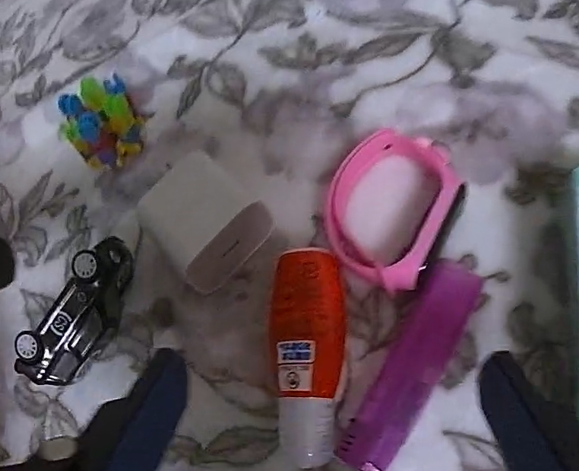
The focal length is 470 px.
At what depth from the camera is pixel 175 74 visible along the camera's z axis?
0.841 feet

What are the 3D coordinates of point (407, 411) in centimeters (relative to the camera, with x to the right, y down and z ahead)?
(3.9, 5.9, 14.5)

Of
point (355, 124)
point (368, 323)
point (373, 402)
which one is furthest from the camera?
point (355, 124)

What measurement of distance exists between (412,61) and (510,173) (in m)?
0.08

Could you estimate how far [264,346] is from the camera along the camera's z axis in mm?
176

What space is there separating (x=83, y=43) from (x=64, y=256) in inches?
6.98

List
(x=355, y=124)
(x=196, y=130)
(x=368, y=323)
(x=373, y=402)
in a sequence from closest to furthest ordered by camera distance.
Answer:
(x=373, y=402)
(x=368, y=323)
(x=355, y=124)
(x=196, y=130)

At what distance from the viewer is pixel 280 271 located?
0.556 ft

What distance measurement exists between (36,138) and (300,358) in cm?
22.8

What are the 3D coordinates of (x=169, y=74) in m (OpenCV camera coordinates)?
(-0.072, -0.094, 0.258)

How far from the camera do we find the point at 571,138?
174 mm

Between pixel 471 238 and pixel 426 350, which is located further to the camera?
pixel 471 238

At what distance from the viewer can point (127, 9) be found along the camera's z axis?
0.31m

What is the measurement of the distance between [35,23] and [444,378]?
428 millimetres

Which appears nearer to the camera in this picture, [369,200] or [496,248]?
[496,248]

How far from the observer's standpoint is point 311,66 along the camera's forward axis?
22.8 cm

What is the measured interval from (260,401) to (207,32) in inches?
8.00

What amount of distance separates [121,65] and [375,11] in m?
0.15

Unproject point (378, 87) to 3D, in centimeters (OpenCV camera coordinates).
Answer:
(4.1, -7.0, 21.1)

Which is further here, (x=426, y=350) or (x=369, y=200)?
(x=369, y=200)

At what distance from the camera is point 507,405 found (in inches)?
3.39

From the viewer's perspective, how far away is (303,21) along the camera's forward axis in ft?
0.79

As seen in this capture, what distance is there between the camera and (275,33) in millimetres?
245
